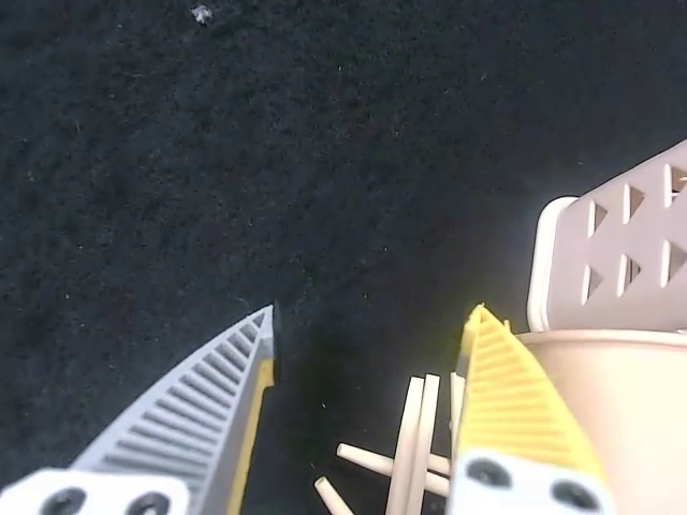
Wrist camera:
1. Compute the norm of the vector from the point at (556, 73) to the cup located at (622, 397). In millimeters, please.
165mm
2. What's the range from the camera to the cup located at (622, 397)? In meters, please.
0.122m
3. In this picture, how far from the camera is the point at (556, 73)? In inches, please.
9.1in
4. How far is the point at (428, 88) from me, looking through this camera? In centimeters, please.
21.0cm
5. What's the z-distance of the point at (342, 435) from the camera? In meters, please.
0.163m
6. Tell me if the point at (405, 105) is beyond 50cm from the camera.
No
